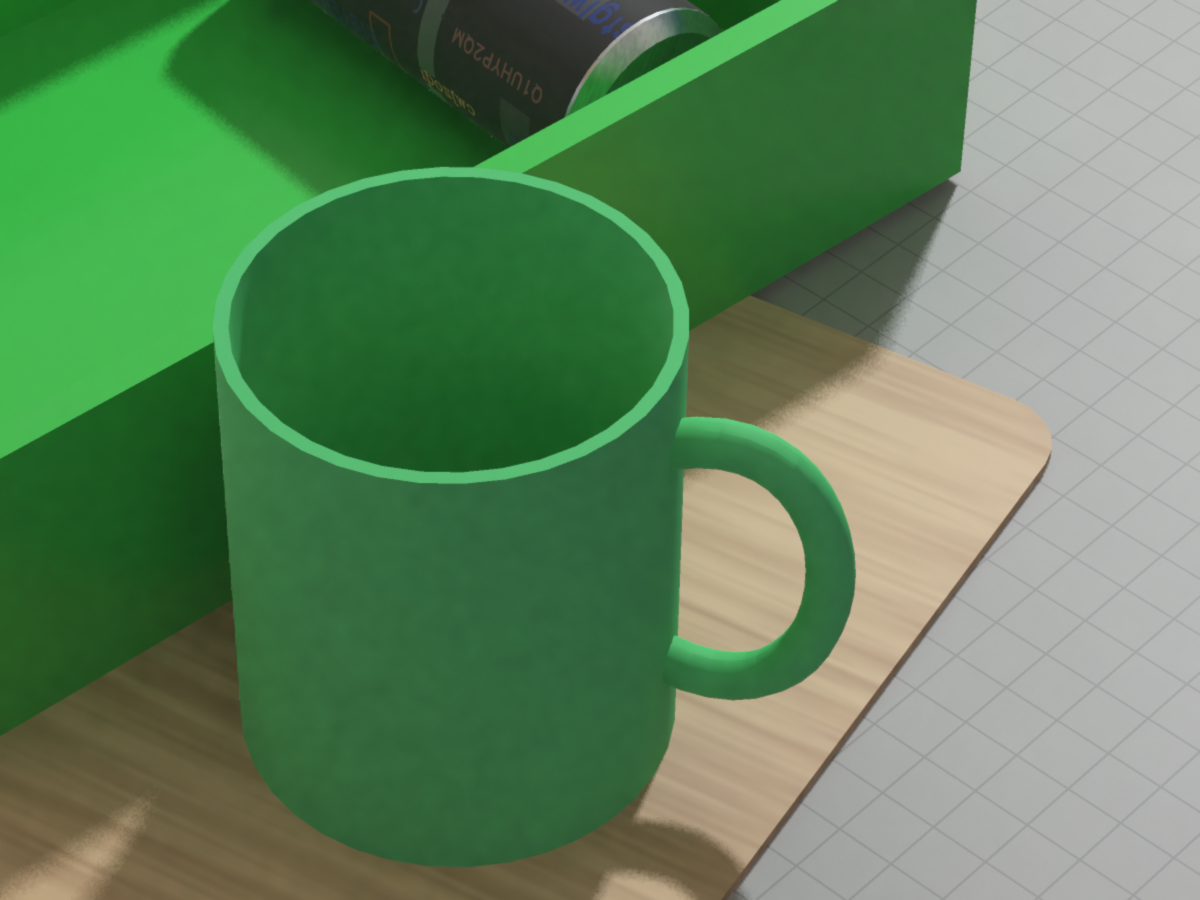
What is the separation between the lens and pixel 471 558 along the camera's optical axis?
75.5 centimetres

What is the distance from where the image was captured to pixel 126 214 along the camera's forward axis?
3.143 ft

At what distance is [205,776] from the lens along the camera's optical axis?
83.2cm

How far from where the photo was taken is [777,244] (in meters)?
0.94

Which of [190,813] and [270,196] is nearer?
[190,813]

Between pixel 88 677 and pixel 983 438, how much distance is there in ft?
0.69

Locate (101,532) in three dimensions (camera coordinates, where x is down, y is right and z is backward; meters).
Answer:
(0.017, -0.102, -0.826)

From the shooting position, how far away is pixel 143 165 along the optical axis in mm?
971

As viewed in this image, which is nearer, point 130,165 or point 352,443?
point 352,443

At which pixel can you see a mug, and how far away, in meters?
(483, 589), 0.761 meters

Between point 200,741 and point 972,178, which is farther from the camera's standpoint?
point 972,178

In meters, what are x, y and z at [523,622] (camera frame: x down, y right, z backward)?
(0.033, -0.015, -0.770)

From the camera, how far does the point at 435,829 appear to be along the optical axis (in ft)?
2.65

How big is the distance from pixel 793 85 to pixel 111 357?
168 mm

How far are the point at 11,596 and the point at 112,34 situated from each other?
0.765ft

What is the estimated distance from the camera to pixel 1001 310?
3.100 ft

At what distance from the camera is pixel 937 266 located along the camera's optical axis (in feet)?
3.14

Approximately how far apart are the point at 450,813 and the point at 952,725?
11.4cm
